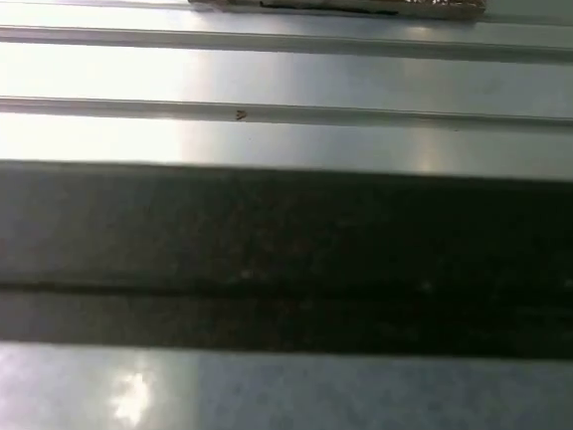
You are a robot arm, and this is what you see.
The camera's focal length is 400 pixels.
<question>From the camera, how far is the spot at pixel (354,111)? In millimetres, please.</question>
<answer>Estimated at 209 millimetres.</answer>
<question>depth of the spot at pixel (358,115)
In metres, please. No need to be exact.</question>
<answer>About 0.21 metres from the camera.</answer>
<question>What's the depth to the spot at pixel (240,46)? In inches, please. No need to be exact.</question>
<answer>Close to 8 inches.</answer>
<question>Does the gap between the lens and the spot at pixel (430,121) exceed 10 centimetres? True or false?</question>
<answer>true</answer>
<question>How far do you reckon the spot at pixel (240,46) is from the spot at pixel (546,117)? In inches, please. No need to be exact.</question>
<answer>Looks like 7 inches.</answer>
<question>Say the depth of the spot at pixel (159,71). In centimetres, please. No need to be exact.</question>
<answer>That's 21 centimetres.</answer>
